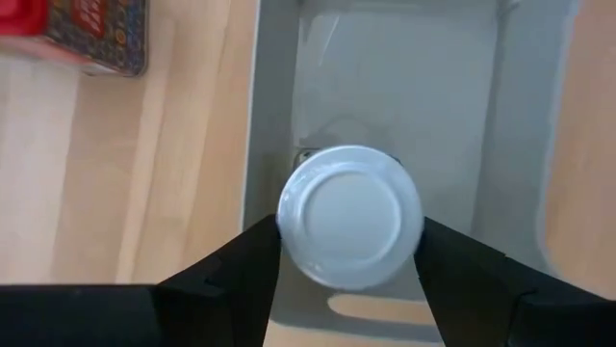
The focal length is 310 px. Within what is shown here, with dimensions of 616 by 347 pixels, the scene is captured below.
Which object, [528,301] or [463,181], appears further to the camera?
[463,181]

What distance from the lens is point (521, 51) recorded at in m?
0.17

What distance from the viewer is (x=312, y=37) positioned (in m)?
0.20

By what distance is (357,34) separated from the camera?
7.74 inches

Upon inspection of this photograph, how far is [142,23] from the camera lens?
0.19 m

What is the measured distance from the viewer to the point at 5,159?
0.22m

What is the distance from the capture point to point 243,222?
0.420 feet

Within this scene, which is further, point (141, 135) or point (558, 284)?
point (141, 135)

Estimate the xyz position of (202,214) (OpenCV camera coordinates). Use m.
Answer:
(-0.074, 0.026, 0.213)

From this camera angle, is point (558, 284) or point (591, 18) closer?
point (558, 284)

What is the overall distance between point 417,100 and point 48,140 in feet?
0.82

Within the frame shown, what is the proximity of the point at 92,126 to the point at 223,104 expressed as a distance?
9.3 centimetres

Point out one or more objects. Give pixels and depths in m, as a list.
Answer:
- white-lidded spice jar (348, 216): 0.093 m

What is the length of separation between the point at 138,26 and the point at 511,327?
0.750 feet

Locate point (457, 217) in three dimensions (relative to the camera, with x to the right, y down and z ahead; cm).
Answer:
(9.5, 2.6, 20.2)

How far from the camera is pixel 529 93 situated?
162 millimetres

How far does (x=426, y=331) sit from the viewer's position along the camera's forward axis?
0.14 m

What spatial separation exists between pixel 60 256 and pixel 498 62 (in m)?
0.32
